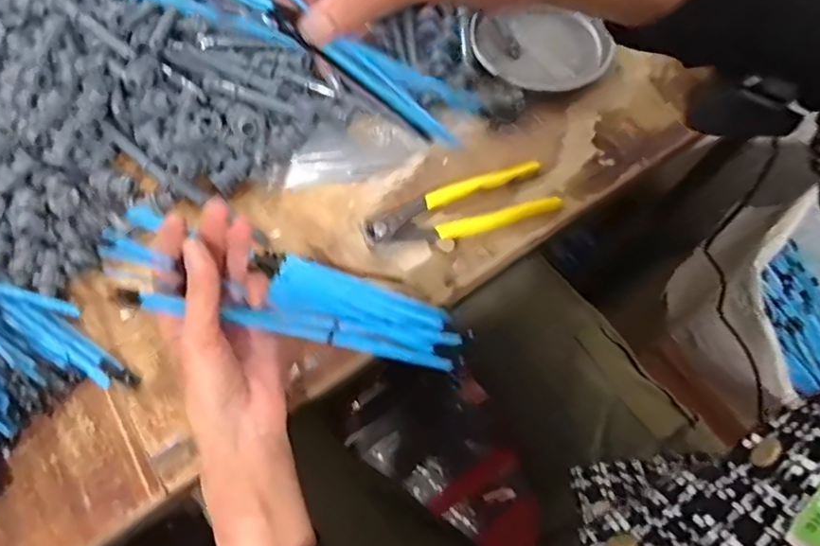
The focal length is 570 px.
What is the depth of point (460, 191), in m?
0.471
